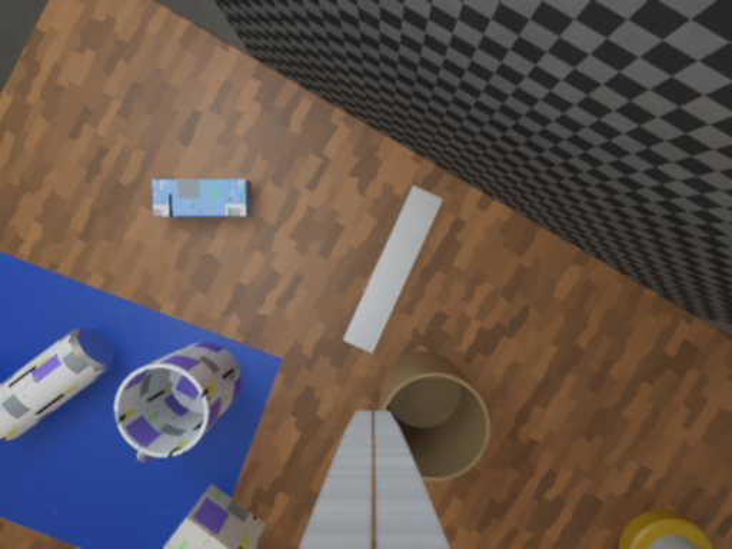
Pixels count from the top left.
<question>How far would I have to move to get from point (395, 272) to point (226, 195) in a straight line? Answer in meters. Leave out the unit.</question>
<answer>0.188</answer>
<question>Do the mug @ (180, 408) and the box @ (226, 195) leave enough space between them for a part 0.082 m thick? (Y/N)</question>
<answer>Y</answer>
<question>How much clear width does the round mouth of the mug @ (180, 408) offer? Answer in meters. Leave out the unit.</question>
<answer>0.076</answer>
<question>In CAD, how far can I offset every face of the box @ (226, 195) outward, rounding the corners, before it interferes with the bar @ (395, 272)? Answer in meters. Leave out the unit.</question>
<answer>0.141</answer>
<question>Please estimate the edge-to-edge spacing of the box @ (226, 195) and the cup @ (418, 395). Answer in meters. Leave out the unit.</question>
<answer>0.213</answer>
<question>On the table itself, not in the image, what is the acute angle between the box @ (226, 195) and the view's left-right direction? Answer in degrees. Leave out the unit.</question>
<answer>0</answer>
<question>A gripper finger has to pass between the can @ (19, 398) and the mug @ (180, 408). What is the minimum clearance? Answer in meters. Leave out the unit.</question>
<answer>0.050</answer>
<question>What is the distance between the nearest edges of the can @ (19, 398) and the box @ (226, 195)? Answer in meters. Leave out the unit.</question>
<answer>0.136</answer>
